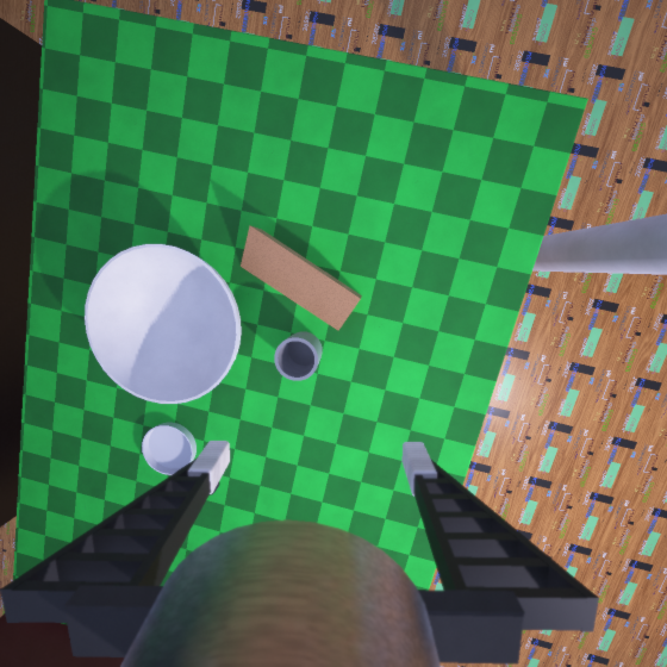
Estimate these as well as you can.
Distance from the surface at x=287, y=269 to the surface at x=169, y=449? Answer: 28 centimetres
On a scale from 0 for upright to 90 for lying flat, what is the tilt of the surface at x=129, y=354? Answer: 32°
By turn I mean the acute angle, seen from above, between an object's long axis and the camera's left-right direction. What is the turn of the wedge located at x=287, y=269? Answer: 33°
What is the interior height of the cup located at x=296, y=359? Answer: 4 centimetres
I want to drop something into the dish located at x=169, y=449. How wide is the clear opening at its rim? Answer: 6 centimetres
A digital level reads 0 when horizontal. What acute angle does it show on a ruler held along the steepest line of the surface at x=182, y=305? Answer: 0°
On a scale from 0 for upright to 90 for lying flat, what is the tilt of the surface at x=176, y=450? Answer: 90°
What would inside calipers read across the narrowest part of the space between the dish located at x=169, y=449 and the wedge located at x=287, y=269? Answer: 21 centimetres
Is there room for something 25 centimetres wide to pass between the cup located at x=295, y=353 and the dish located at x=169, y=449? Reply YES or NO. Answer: NO
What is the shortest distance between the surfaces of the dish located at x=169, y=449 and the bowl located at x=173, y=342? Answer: 6 centimetres
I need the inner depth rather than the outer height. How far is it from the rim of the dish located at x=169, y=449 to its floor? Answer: 1 centimetre
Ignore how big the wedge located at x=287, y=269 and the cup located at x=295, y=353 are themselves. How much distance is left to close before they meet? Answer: 2 centimetres
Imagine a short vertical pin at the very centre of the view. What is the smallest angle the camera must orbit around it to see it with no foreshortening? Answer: 78°
